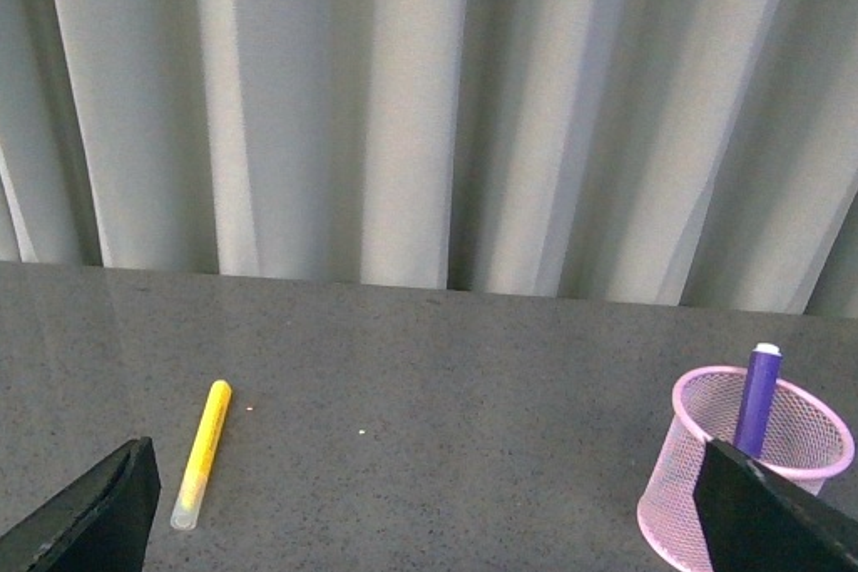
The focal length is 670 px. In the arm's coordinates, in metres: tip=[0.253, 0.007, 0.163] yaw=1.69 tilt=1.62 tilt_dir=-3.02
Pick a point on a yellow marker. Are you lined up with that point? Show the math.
Yellow marker: at (186, 509)
Spot straight below the gripper: below the picture
Offset right in the picture ~ -0.108 m
Offset up in the picture ~ 0.232 m
Picture right, in the arm's axes = (cos(yaw), sin(yaw)) = (cos(1.69), sin(1.69)) = (-0.119, 0.993)
Picture up, in the arm's axes = (-sin(yaw), cos(yaw)) = (-0.993, -0.119)
Move = offset right * picture right + offset up * picture up = -0.108 * (-0.119, 0.993) + 0.232 * (-0.993, -0.119) = (-0.218, -0.135) m
Goal = tip + move = (0.253, 0.007) + (-0.218, -0.135) = (0.035, -0.128) m
Distance to move = sqrt((-0.218)**2 + (-0.135)**2) = 0.256 m
Lined up (within 0.02 m)? 0.256 >= 0.02, so no
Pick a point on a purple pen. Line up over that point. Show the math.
Purple pen: at (763, 373)
Spot straight below the gripper: below the picture
Offset right in the picture ~ 0.224 m
Offset up in the picture ~ 0.237 m
Picture right, in the arm's axes = (cos(yaw), sin(yaw)) = (cos(1.69), sin(1.69)) = (-0.119, 0.993)
Picture up, in the arm's axes = (-sin(yaw), cos(yaw)) = (-0.993, -0.119)
Move = offset right * picture right + offset up * picture up = 0.224 * (-0.119, 0.993) + 0.237 * (-0.993, -0.119) = (-0.262, 0.194) m
Goal = tip + move = (0.253, 0.007) + (-0.262, 0.194) = (-0.009, 0.201) m
Distance to move = sqrt((-0.262)**2 + 0.194**2) = 0.326 m
Lined up before the move (within 0.02 m)? 0.326 >= 0.02, so no
